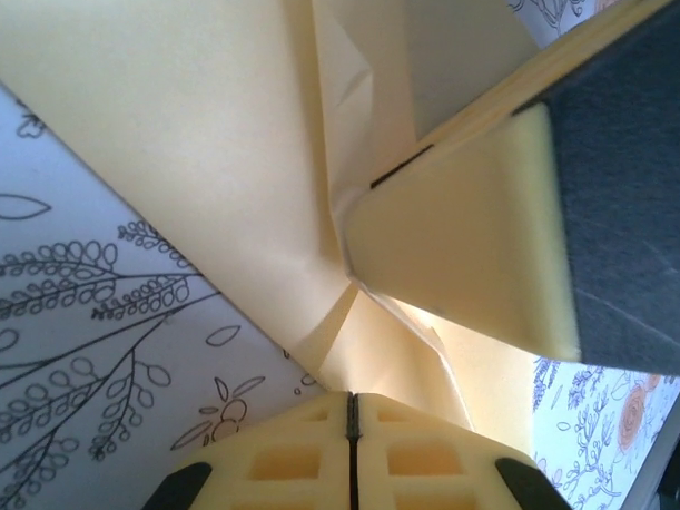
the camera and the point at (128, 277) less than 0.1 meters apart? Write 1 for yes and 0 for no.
1
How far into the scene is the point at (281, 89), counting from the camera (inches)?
3.1 inches
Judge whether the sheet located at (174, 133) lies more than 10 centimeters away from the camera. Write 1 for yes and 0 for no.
0
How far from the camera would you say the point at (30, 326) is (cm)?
6.0 centimeters
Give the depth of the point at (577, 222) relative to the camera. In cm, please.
5.3 centimeters
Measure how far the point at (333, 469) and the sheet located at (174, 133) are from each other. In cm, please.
5.7 centimeters
